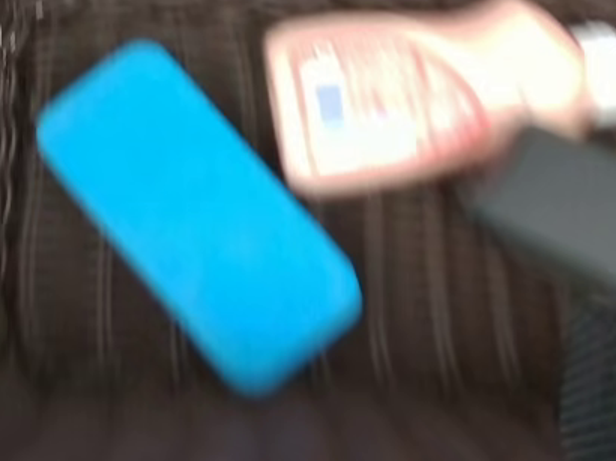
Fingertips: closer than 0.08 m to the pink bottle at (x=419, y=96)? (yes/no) no
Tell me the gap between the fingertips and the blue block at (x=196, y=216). 14.8 cm
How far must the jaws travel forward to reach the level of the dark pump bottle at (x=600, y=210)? 9.9 cm
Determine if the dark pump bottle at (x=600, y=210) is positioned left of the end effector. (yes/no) no
